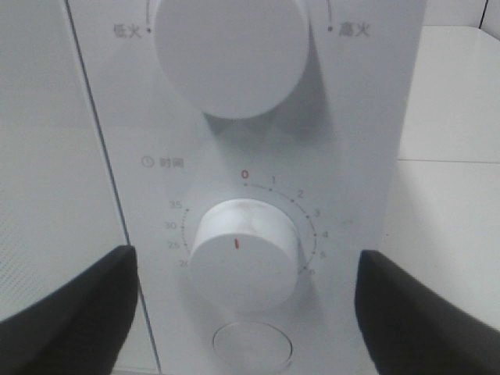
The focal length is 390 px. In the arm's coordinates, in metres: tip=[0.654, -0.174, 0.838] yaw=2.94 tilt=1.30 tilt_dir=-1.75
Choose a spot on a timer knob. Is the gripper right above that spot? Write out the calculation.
Timer knob: pixel (244, 253)
Spot straight below the gripper: (250, 275)
Gap right in the picture ≈ -0.002 m
Gap up in the picture ≈ 0.005 m
Picture right, in the arm's axes = (cos(yaw), sin(yaw)) = (cos(2.94), sin(2.94)) = (-0.980, 0.200)
Picture up, in the arm's axes = (-sin(yaw), cos(yaw)) = (-0.200, -0.980)
Move = gap right · picture right + gap up · picture up = -0.002 · (-0.980, 0.200) + 0.005 · (-0.200, -0.980) = (0.001, -0.005) m
New position = tip + move = (0.654, -0.174) + (0.001, -0.005) = (0.655, -0.179) m
Distance to move = √(0.001² + (-0.005)²) = 0.005 m
Lined up (within 0.02 m)? 0.005 < 0.02, so yes
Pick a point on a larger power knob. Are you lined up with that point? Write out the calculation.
Larger power knob: pixel (231, 46)
Spot straight below the gripper: (250, 275)
Gap right in the picture ≈ 0.000 m
Gap up in the picture ≈ 0.009 m
Picture right, in the arm's axes = (cos(yaw), sin(yaw)) = (cos(2.94), sin(2.94)) = (-0.980, 0.200)
Picture up, in the arm's axes = (-sin(yaw), cos(yaw)) = (-0.200, -0.980)
Move = gap right · picture right + gap up · picture up = 0.000 · (-0.980, 0.200) + 0.009 · (-0.200, -0.980) = (-0.002, -0.009) m
New position = tip + move = (0.654, -0.174) + (-0.002, -0.009) = (0.652, -0.183) m
Distance to move = √((-0.002)² + (-0.009)²) = 0.009 m
Lined up (within 0.02 m)? 0.009 < 0.02, so yes
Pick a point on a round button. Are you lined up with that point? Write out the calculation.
Round button: pixel (251, 344)
Spot straight below the gripper: (250, 275)
Gap right in the picture ≈ -0.003 m
Gap up in the picture ≈ 0.015 m, ignoring height (the point only appears below the landing spot because of the viewpoint)
Picture right, in the arm's axes = (cos(yaw), sin(yaw)) = (cos(2.94), sin(2.94)) = (-0.980, 0.200)
Picture up, in the arm's axes = (-sin(yaw), cos(yaw)) = (-0.200, -0.980)
Move = gap right · picture right + gap up · picture up = -0.003 · (-0.980, 0.200) + 0.015 · (-0.200, -0.980) = (0.000, -0.015) m
New position = tip + move = (0.654, -0.174) + (0.000, -0.015) = (0.654, -0.189) m
Distance to move = √(0.000² + (-0.015)²) = 0.015 m
Lined up (within 0.02 m)? 0.015 < 0.02, so yes
